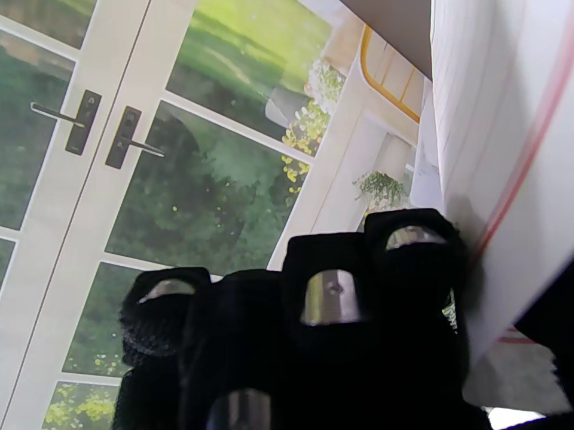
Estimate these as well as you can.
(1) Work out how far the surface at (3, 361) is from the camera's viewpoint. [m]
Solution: The distance from the camera to the surface at (3, 361) is 0.427 meters.
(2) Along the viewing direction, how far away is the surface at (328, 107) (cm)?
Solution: The z-distance from the camera to the surface at (328, 107) is 48.2 centimeters.
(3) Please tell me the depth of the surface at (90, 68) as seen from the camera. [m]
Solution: Relative to the camera, the surface at (90, 68) sits at a depth of 0.366 meters.
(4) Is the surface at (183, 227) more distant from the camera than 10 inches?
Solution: Yes
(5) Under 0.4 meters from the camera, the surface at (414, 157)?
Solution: No
